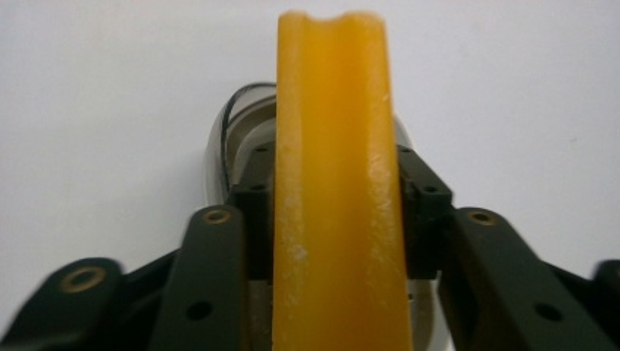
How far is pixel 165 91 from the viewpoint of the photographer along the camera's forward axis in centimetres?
17.4

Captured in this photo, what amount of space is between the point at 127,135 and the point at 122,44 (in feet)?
0.176

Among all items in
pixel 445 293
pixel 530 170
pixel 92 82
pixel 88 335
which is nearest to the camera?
pixel 88 335

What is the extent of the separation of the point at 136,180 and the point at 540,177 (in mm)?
251

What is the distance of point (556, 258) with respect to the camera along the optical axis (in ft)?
0.656

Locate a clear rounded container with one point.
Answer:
(233, 138)

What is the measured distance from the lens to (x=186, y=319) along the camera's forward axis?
0.164ft

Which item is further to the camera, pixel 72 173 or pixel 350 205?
pixel 72 173

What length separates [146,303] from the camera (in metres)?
0.065

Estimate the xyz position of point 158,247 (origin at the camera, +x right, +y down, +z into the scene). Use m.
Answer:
(-0.073, 0.036, 0.153)

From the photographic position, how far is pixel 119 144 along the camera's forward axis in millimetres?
162

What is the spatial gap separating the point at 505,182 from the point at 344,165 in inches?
6.82

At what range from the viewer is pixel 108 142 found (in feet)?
0.529

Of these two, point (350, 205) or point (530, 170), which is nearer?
point (350, 205)

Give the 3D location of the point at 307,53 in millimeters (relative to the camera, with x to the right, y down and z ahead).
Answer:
(0, -35, 91)

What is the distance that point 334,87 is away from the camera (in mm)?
89

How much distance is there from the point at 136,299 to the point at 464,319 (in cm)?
7.1

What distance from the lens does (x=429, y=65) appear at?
0.217m
